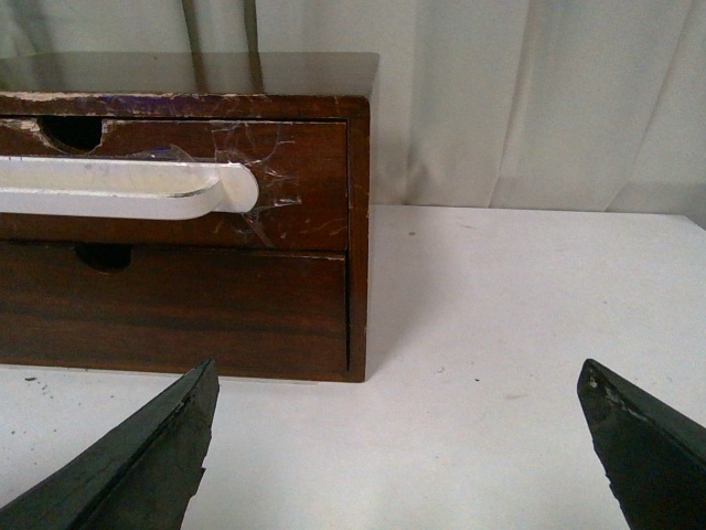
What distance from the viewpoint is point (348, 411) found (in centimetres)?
32.9

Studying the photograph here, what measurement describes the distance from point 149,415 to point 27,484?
290 millimetres

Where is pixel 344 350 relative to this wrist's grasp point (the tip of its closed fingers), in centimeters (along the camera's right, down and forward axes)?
(-1.4, 3.7, 22.8)

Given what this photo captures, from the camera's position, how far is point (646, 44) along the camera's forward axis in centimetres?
49.3

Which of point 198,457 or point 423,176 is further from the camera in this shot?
point 423,176

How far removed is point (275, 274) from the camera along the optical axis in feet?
0.956

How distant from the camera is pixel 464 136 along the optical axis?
1.871 ft

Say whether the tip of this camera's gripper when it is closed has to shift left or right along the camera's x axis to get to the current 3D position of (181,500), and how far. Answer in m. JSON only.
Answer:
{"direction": "left", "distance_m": 0.041}

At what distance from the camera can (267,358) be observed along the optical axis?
1.106 feet

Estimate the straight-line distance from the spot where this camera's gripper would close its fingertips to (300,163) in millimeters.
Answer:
178

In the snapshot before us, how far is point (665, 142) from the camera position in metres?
0.559

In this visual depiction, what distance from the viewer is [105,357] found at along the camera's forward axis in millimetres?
351

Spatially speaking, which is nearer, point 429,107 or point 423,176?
point 429,107

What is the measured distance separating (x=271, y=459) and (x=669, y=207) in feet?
2.064

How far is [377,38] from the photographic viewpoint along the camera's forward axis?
0.508 meters

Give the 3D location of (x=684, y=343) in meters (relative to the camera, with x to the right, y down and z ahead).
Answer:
(0.303, 0.067, 0.398)

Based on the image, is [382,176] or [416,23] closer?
[416,23]

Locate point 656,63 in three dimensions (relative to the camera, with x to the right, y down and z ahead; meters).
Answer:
(0.351, -0.239, 0.502)

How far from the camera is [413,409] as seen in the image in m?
0.331

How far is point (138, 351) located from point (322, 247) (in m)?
0.180

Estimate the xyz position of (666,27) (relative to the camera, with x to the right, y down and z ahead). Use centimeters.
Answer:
(34.6, -26.9, 48.1)

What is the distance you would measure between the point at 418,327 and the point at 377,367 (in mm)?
69

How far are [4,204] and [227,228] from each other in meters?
0.121

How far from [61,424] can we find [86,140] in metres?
0.205

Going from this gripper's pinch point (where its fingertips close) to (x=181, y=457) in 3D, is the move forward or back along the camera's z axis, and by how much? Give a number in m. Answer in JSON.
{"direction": "back", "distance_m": 0.018}

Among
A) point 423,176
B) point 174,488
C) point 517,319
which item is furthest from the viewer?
point 423,176

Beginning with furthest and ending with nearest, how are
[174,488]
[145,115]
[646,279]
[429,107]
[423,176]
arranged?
1. [423,176]
2. [429,107]
3. [646,279]
4. [145,115]
5. [174,488]
